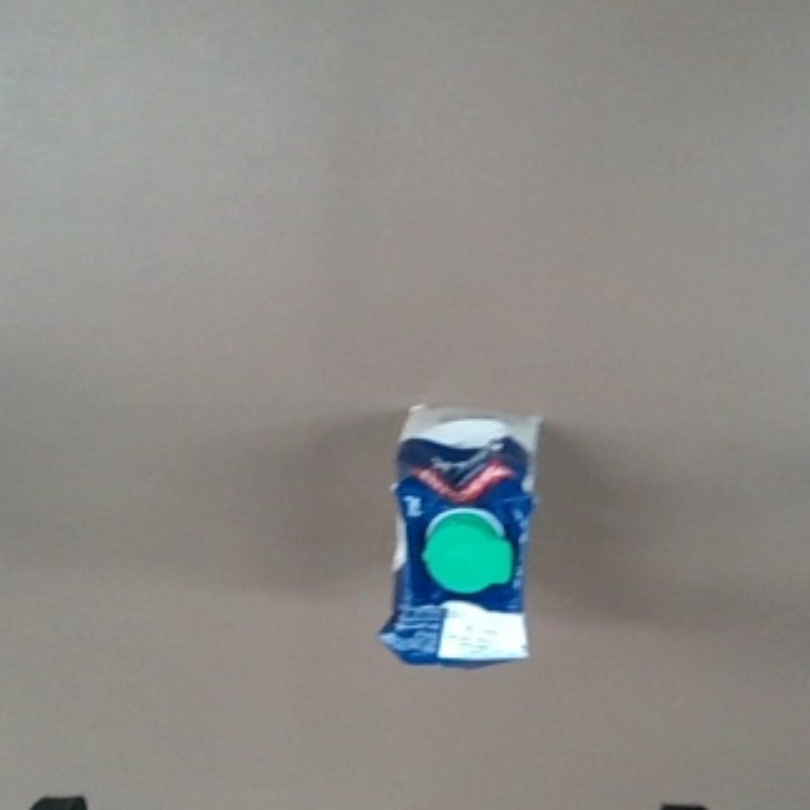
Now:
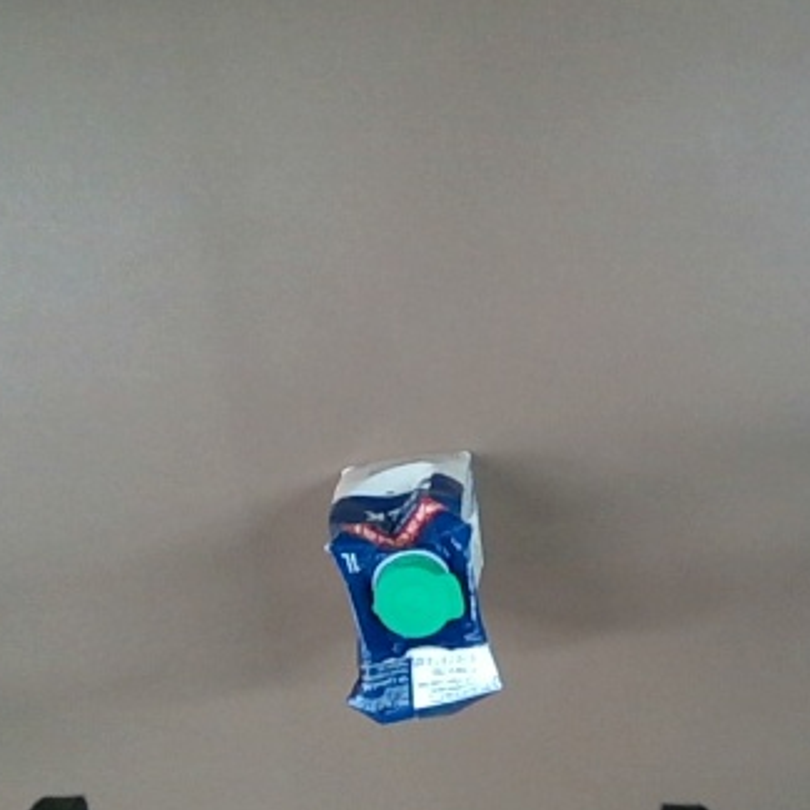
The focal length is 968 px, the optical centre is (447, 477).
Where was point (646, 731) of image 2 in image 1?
[639, 722]
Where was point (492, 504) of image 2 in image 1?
[551, 474]
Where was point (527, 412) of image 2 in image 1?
[604, 393]
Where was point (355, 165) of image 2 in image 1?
[497, 112]
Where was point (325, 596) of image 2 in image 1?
[368, 521]
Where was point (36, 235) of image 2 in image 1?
[172, 108]
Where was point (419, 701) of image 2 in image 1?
[446, 651]
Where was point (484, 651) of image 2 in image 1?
[518, 619]
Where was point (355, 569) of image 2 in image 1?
[415, 513]
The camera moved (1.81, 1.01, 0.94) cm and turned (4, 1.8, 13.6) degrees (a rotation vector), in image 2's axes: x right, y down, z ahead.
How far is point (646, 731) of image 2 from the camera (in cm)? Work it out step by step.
Match in image 1: (639, 722)
Lens distortion: small
With the camera's turn undone = (639, 722) rotated by (-4, -1.8, -13.6) degrees = (672, 743)
Shift in x = 672 - 646 = 26 px
Pixels from centre = 672 - 447 = 225 px
Depth = (focal length * move right - pixels from centre * move ahead) / shift = (968 * 1.81 - 225 * 0.94) / 26 = (1752.08 - 211.5) / 26 = 1540.58 / 26 = 59.3 cm
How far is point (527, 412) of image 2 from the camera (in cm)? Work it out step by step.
Match in image 1: (604, 393)
Lens distortion: small
With the camera's turn undone = (604, 393) rotated by (-4, -1.8, -13.6) degrees = (557, 430)
Shift in x = 557 - 527 = 30 px
Pixels from centre = 557 - 447 = 110 px
Depth = (focal length * move right - pixels from centre * move ahead) / shift = (968 * 1.81 - 110 * 0.94) / 30 = (1752.08 - 103.4) / 30 = 1648.68 / 30 = 55.0 cm
